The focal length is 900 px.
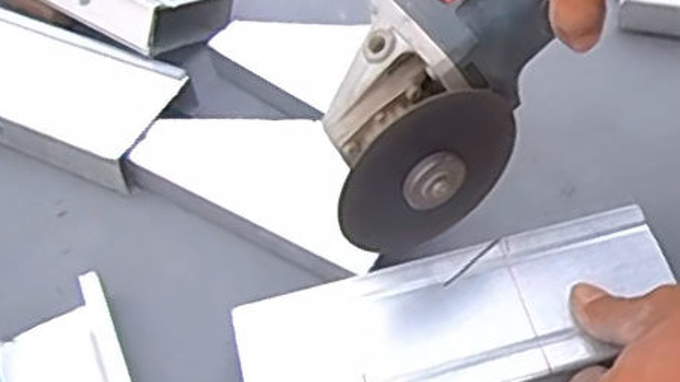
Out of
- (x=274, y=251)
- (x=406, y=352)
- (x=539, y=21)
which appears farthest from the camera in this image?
(x=274, y=251)

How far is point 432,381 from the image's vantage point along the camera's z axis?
43.0cm

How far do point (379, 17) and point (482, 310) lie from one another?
15.5 cm

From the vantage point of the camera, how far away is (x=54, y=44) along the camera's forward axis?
1.947 feet

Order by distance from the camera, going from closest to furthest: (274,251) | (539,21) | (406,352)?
(539,21) < (406,352) < (274,251)

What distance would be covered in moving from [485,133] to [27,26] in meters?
0.359

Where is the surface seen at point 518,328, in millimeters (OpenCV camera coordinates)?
(88, 68, 441)

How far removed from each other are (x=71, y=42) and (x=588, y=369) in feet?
1.260

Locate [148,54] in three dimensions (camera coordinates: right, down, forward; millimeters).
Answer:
(-120, -86, 568)

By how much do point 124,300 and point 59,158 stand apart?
103 mm

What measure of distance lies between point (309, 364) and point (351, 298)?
0.129ft

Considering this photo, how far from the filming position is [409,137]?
0.371 m

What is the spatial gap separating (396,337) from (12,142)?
28.2 centimetres

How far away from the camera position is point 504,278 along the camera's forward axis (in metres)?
0.456

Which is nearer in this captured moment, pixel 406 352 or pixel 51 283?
pixel 406 352

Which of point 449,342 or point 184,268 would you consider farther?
point 184,268

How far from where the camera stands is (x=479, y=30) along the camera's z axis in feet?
1.266

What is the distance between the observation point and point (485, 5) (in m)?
0.386

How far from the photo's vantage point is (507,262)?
459 millimetres

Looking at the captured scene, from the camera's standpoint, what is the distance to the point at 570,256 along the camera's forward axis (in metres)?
0.460

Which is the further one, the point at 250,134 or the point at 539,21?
the point at 250,134

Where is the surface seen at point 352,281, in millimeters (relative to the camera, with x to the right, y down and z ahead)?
(7, 46, 458)

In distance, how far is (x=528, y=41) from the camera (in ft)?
1.311
